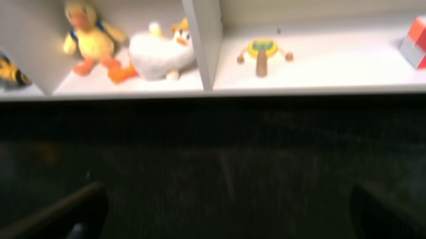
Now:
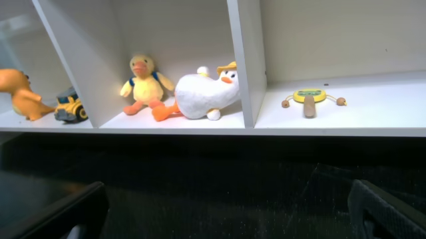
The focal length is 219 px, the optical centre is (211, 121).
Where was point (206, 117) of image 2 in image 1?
[165, 77]
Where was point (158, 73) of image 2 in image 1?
[103, 23]
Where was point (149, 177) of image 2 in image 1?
[119, 136]
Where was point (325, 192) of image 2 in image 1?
[272, 137]
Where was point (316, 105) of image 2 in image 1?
[268, 60]
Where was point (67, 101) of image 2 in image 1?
[1, 66]
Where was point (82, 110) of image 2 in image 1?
[23, 75]
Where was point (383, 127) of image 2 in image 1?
[318, 87]
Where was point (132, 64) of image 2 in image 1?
[69, 15]
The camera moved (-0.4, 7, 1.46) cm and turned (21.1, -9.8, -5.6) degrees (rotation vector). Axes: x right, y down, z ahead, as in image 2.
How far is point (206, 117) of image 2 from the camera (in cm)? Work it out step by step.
In image 1: (165, 77)
Lens distortion: small
Corrected for the turn = (165, 77) rotated by (-21.1, 9.8, 5.6) degrees = (204, 156)
Disparity in y = 156 - 117 = 39 px
Pixels from centre = 156 - 121 = 35 px
Depth = (focal length · move down - pixels from centre · move ahead) / disparity = (219 · 7 - 35 · 1.46) / 39 = (1533 - 51.1) / 39 = 1481.9 / 39 = 38.0 cm
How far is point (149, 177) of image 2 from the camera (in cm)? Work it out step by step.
In image 1: (119, 136)
Lens distortion: small
Corrected for the turn = (119, 136) rotated by (-21.1, 9.8, 5.6) degrees = (150, 212)
Disparity in y = 212 - 177 = 35 px
Pixels from centre = 212 - 121 = 91 px
Depth = (focal length · move down - pixels from centre · move ahead) / disparity = (219 · 7 - 91 · 1.46) / 35 = (1533 - 132.86) / 35 = 1400.14 / 35 = 40.0 cm
